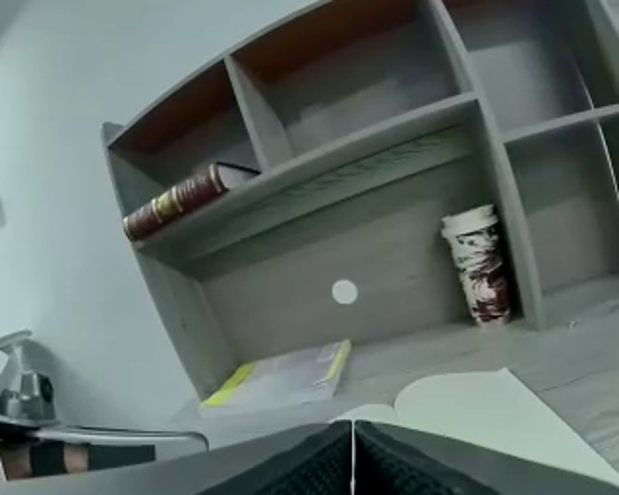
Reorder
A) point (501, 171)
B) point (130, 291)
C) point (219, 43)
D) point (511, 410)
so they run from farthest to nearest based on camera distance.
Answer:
point (130, 291) → point (219, 43) → point (501, 171) → point (511, 410)

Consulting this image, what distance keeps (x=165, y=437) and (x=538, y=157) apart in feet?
1.986

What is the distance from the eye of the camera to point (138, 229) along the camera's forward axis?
1.587 feet

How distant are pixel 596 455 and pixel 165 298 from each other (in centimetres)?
65.0

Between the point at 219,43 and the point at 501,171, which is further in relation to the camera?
the point at 219,43

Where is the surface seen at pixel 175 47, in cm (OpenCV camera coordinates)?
(-32.7, -47.3, 61.6)

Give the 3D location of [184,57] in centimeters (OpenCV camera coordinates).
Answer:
(-29.4, -43.6, 60.8)

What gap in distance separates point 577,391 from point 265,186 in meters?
0.475

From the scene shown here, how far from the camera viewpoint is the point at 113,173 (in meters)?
0.524

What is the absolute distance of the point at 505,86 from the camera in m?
0.404

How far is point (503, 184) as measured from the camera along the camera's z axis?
0.325 m

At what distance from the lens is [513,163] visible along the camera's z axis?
41.9 centimetres

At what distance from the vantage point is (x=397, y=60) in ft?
1.491

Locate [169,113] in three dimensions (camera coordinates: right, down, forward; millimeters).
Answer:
(-260, -247, 507)

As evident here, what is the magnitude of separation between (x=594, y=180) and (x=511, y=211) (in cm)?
24.9

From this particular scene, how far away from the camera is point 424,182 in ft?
1.552

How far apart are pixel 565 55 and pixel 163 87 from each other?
829 millimetres

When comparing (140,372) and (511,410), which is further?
(140,372)

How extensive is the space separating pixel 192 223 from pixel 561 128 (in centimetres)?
58.8

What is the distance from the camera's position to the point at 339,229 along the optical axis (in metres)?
0.536

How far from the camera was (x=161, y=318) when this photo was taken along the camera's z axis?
520 millimetres

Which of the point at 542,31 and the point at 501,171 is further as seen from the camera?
the point at 542,31

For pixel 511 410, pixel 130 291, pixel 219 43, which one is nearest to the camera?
pixel 511 410
